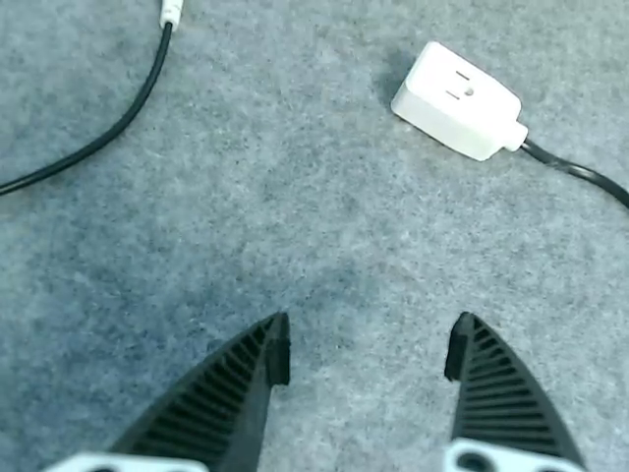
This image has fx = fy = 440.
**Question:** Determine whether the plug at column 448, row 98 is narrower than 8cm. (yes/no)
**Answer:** Yes.

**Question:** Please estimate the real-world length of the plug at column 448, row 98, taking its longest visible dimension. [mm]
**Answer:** 56mm.

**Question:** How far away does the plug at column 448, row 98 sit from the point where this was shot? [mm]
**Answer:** 182mm.

